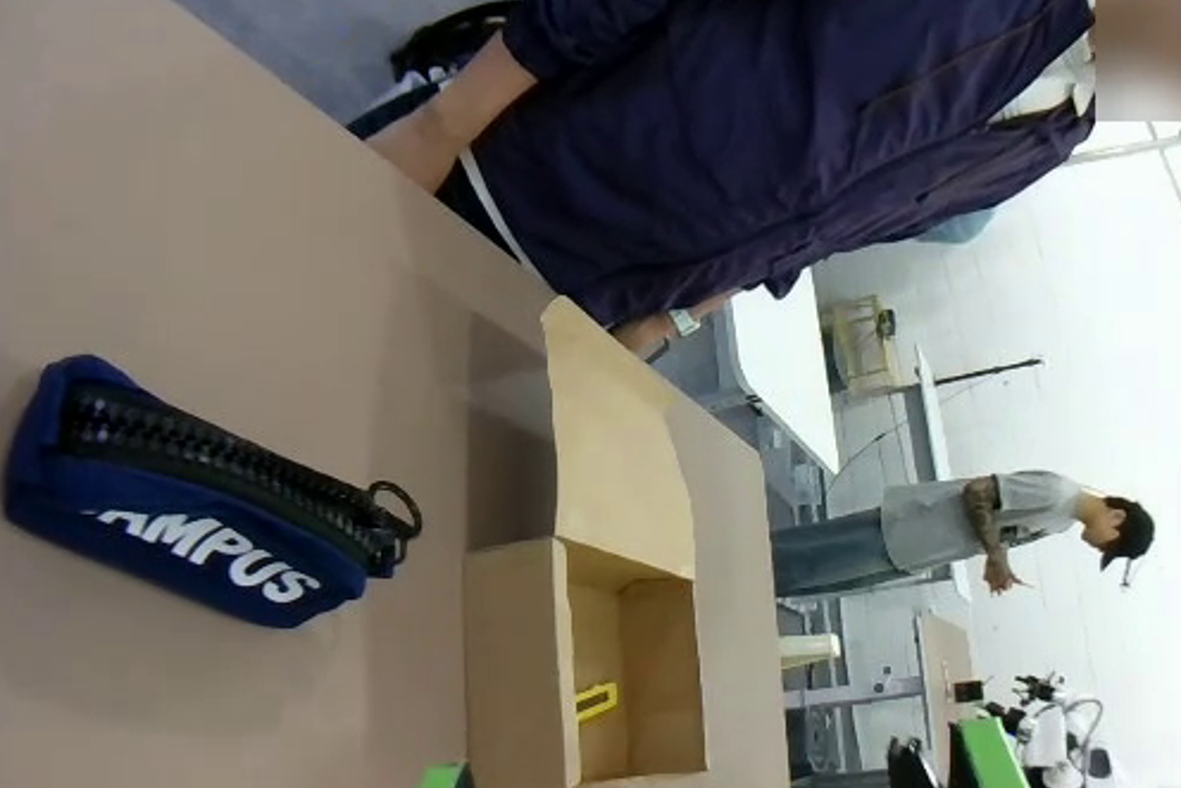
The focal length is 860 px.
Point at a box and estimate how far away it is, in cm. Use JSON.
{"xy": [553, 608], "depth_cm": 59.4}
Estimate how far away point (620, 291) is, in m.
0.861
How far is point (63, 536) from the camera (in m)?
0.328
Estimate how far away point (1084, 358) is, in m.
4.082
